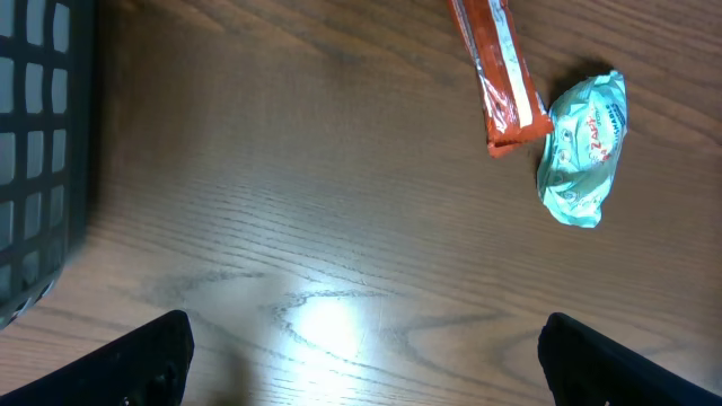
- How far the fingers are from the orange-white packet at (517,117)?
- roughly 23.3 cm
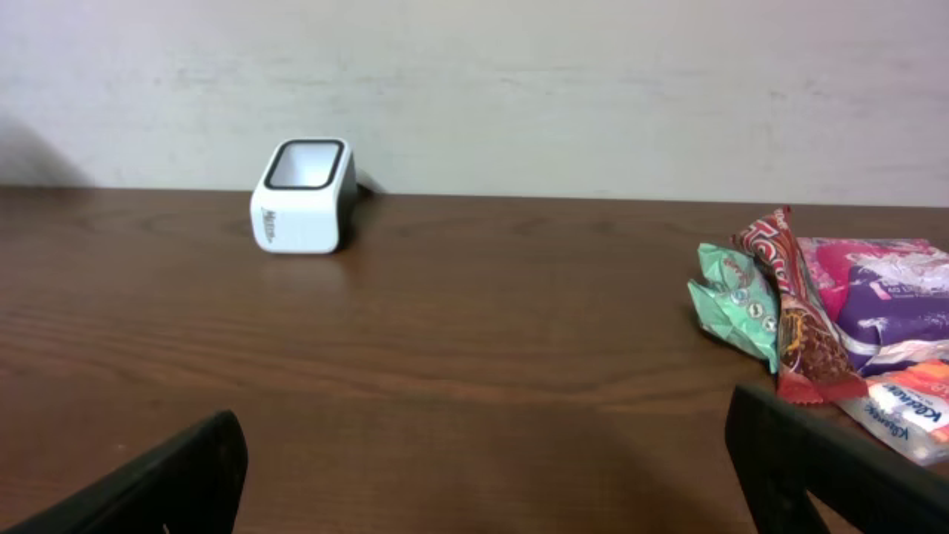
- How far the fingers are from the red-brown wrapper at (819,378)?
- roughly 30.9 cm
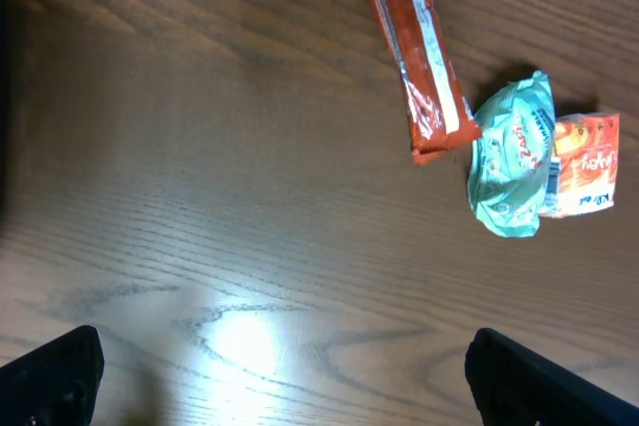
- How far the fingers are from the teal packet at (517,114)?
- roughly 25.9 cm
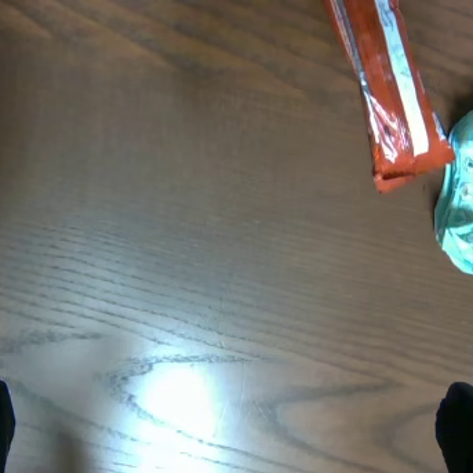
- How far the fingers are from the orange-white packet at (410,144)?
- roughly 23.3 cm
